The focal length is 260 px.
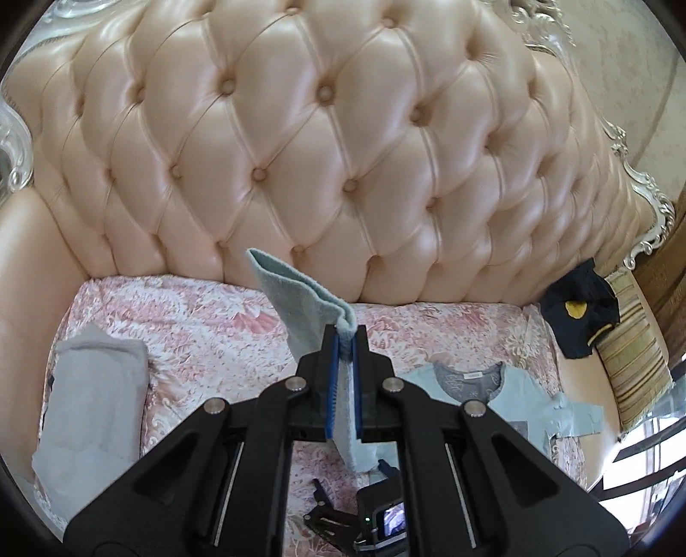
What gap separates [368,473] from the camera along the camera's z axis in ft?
0.97

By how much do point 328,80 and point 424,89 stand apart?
126mm

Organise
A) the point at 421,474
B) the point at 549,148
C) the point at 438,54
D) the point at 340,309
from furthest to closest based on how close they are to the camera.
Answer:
the point at 549,148
the point at 438,54
the point at 340,309
the point at 421,474

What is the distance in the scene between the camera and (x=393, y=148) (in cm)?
32.6

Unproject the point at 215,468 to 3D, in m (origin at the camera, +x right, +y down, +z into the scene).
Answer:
(-0.032, 0.049, 0.046)

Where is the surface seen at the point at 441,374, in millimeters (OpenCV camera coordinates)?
(184, 196, 457)

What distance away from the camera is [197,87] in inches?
9.47

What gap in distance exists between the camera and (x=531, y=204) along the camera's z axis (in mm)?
405

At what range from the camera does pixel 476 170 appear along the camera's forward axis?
1.162ft

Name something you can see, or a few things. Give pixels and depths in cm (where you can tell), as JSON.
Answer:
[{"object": "black cap", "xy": [579, 312]}, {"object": "grey folded garment", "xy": [90, 403]}, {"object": "pink quilt", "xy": [206, 334], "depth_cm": 39.9}]

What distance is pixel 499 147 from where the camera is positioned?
0.34m

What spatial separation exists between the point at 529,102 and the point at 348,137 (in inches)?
12.79

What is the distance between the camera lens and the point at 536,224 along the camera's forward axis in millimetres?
439

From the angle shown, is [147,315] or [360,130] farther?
[147,315]

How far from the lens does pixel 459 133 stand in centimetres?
31.6

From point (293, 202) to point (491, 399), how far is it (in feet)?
1.68

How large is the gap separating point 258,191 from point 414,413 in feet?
1.15

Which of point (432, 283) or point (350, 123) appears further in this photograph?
point (432, 283)
